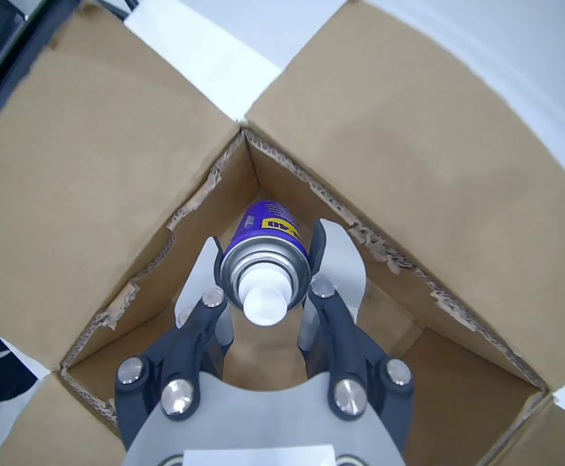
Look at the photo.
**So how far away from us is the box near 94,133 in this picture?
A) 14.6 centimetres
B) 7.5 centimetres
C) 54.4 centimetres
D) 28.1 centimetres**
A

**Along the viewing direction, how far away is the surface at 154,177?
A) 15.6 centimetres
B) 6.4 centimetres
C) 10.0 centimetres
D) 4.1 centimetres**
A

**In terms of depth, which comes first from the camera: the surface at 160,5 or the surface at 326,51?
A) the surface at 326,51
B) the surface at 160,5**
A

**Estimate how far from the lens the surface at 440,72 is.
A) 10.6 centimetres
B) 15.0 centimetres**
B

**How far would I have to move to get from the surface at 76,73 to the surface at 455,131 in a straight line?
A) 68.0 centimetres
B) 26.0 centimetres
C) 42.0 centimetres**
B

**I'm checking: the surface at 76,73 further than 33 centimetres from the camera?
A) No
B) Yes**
A

